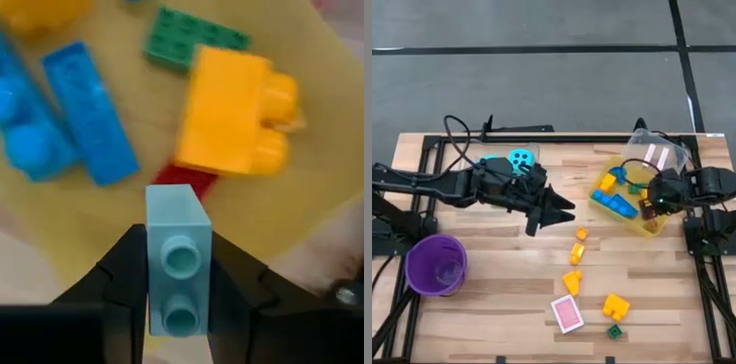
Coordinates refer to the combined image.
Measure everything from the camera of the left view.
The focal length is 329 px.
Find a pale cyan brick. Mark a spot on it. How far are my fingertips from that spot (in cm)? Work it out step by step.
Where the fingertips would meet: at (173, 240), depth ≈ 10.9 cm
Pale cyan brick: at (177, 217), depth ≈ 8.5 cm
Forward = object depth - fingertip depth = 8.5 - 10.9 = -2.4 cm
Right of the fingertips ≈ -0.1 cm
Down from the fingertips ≈ -1.0 cm
Distance = √(forward² + right² + down²) = √((-2.4)² + (-0.1)² + (-1.0)²) = 2.6 cm
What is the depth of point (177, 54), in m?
0.207
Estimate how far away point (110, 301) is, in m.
0.060
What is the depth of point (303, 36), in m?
0.173
